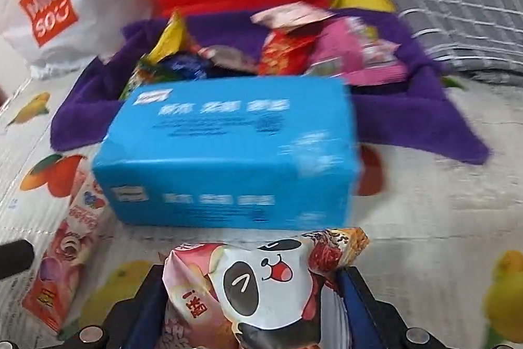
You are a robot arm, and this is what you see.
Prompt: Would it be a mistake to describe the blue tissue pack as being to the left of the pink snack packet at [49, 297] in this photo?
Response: yes

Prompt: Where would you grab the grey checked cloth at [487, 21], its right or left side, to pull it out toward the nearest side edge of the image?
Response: right

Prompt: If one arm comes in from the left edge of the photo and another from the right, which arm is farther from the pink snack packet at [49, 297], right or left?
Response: right

